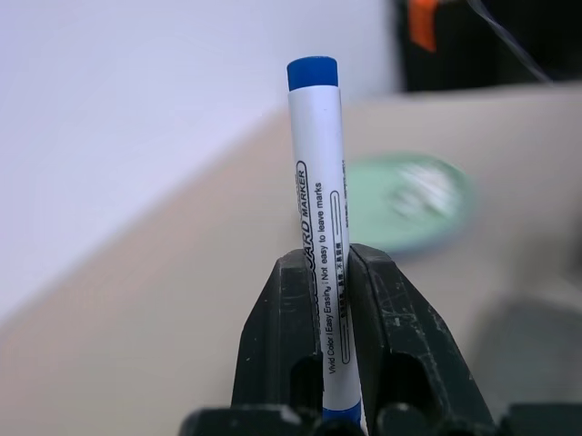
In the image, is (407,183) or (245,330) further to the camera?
(407,183)

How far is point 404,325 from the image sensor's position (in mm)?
64

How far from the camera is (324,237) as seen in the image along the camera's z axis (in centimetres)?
8.9

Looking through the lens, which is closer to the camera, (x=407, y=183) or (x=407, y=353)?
(x=407, y=353)

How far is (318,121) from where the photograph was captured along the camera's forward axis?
0.279ft

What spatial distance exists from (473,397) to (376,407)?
17mm

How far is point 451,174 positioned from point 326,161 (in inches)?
15.46

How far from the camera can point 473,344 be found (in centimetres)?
27.6

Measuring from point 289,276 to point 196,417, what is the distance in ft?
0.114

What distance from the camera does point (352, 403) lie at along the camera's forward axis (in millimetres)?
101

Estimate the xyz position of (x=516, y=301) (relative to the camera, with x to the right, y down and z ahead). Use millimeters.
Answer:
(186, 68, 295)

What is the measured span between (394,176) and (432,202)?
7.2 centimetres

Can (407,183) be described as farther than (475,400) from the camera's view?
Yes

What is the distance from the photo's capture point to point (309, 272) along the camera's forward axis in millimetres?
81

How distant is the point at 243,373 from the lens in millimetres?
60

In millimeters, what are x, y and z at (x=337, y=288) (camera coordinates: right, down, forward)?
(12, 18, 92)

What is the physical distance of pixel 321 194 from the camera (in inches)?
3.45

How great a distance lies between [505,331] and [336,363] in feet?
0.795

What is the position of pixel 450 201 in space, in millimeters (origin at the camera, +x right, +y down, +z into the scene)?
(176, -20, 398)

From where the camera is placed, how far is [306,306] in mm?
69

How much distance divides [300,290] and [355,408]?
0.051m
